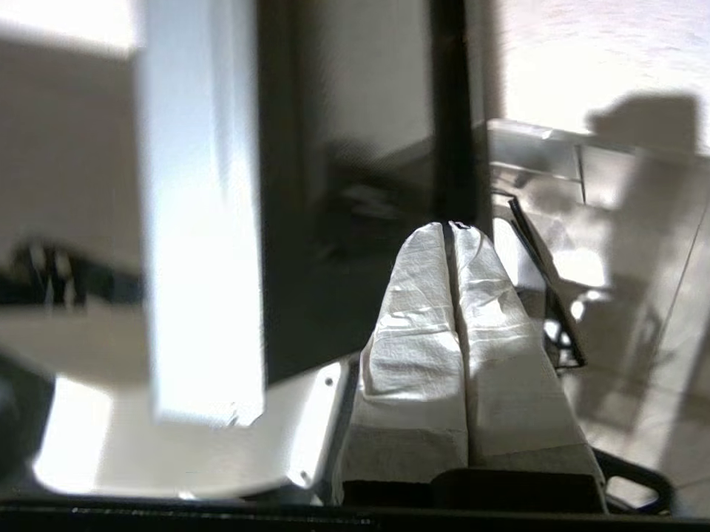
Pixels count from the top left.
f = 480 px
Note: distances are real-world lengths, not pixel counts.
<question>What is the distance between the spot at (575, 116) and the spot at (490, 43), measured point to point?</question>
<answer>The distance separating the spot at (575, 116) and the spot at (490, 43) is roughly 8.5 centimeters.</answer>
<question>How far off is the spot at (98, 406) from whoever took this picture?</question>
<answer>The spot at (98, 406) lies at roughly 26.9 centimeters from the camera.</answer>
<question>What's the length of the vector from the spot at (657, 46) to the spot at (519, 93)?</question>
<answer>From the spot at (657, 46) to the spot at (519, 93) it is 9.5 centimeters.</answer>
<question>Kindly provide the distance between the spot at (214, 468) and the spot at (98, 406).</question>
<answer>Taking depth into account, the spot at (214, 468) and the spot at (98, 406) are 11.6 centimeters apart.</answer>
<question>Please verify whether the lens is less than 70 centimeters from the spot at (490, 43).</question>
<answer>yes</answer>
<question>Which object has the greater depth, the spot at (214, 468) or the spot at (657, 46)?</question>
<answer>Of the spot at (214, 468) and the spot at (657, 46), the one farther from the camera is the spot at (214, 468).</answer>
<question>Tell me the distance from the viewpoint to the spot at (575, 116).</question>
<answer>Seen from the camera, the spot at (575, 116) lies at a depth of 32.8 centimeters.</answer>
